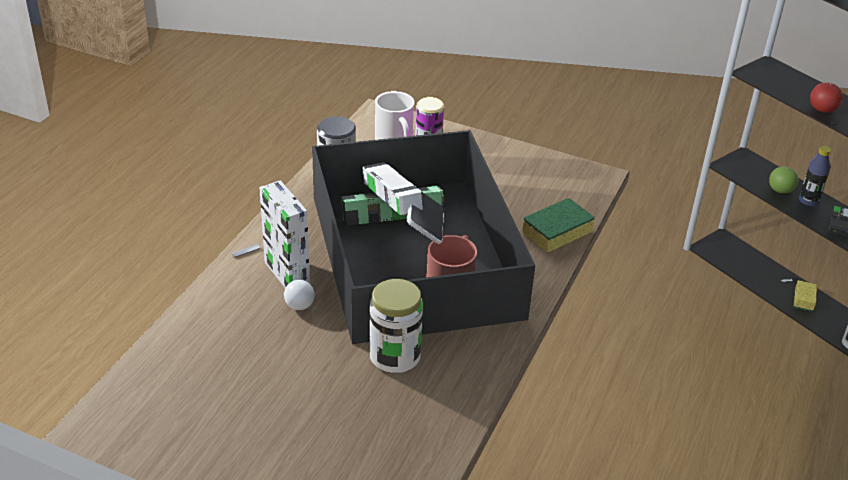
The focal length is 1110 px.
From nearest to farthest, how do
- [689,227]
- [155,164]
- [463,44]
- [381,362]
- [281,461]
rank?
[281,461] → [381,362] → [689,227] → [155,164] → [463,44]

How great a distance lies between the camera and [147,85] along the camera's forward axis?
13.525ft

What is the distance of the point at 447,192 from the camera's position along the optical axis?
2128 millimetres

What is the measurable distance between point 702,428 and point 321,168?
55.14 inches

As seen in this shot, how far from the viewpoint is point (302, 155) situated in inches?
149.93

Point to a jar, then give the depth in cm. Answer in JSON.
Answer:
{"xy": [395, 325], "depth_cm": 168.4}

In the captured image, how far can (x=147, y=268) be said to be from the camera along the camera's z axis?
3322 millimetres

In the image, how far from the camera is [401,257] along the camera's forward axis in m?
1.973

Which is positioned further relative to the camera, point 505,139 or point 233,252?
point 505,139

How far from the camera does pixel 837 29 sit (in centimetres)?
414.8

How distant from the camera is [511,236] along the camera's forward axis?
1.886 meters

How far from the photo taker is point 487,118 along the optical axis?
4033 mm

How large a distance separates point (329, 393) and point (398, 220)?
446 millimetres

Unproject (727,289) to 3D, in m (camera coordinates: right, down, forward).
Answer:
(0.913, 0.149, 3.345)

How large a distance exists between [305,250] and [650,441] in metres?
1.377

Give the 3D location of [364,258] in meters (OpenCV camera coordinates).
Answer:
(-0.105, 0.033, 1.967)

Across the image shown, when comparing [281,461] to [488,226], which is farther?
[488,226]

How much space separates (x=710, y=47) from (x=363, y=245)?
2664mm
